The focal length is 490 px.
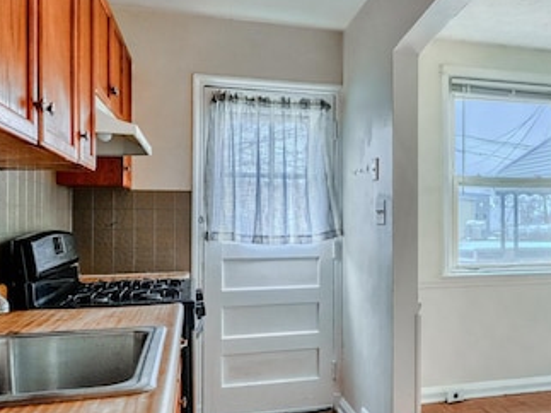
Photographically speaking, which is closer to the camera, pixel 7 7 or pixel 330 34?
pixel 7 7

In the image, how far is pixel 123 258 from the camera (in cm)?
307

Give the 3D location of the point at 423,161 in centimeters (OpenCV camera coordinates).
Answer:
(104, -31, 332)

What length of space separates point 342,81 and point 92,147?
72.5 inches

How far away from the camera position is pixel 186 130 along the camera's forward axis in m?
3.15

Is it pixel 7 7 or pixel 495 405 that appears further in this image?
pixel 495 405

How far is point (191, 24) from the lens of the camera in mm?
3161

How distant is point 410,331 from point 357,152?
3.67 feet

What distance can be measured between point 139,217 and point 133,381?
204 centimetres

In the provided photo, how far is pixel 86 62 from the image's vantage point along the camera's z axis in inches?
73.8

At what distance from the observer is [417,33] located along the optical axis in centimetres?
222

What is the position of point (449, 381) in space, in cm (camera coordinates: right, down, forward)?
(122, 122, 327)

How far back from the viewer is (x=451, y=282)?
3.29 m

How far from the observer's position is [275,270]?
323 centimetres

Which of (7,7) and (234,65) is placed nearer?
(7,7)

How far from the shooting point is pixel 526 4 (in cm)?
272

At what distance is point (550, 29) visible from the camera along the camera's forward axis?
3058 mm

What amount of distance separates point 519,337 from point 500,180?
45.2 inches

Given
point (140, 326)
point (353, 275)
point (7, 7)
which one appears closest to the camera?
point (7, 7)

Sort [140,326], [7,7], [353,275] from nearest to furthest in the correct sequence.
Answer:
1. [7,7]
2. [140,326]
3. [353,275]

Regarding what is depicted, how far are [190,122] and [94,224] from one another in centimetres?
83

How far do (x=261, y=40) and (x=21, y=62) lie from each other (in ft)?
7.10

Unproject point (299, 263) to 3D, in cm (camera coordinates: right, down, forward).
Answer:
(17, 38, 325)
